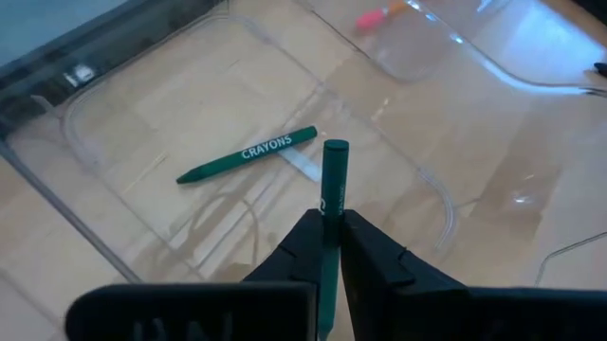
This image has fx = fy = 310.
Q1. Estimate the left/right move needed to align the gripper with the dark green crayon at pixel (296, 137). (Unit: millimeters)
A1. Relative to the jaws, the side-to-side position of the dark green crayon at pixel (296, 137) is 17 mm to the left.

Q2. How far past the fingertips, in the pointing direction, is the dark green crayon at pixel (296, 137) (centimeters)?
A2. The along-axis distance from the fingertips to the dark green crayon at pixel (296, 137) works out to 9.6 cm.

